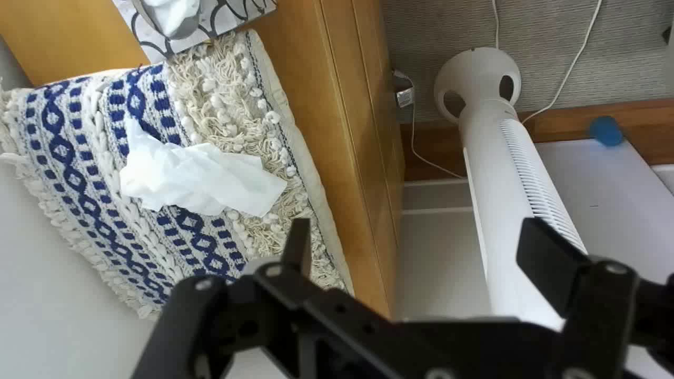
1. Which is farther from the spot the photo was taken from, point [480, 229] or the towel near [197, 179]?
point [480, 229]
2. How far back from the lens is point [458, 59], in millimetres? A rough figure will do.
1248
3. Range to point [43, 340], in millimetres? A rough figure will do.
601
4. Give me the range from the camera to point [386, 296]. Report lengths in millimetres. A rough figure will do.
754
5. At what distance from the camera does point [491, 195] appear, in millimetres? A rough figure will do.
671
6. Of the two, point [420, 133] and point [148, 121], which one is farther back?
point [420, 133]
